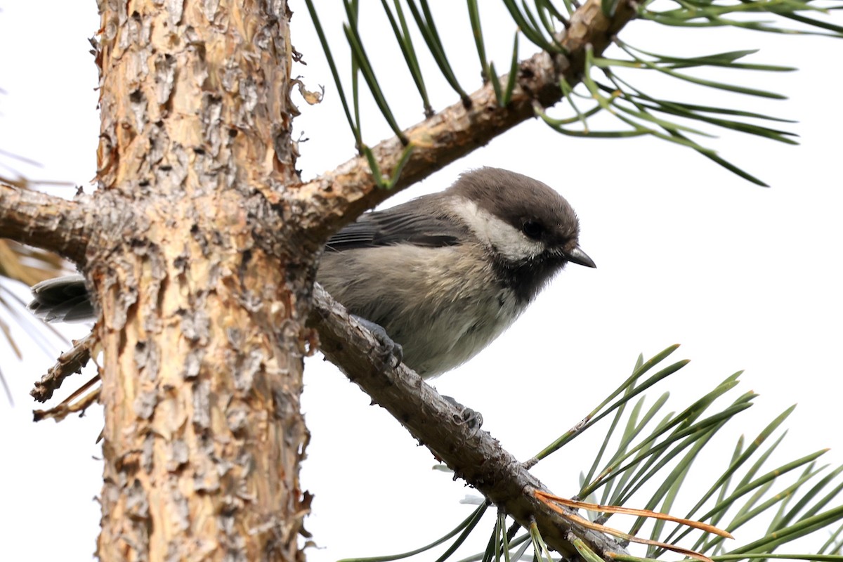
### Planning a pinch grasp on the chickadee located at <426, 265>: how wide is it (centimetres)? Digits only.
4.4

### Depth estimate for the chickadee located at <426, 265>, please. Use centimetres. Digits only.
32.0

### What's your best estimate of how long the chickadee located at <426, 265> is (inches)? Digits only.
5.5

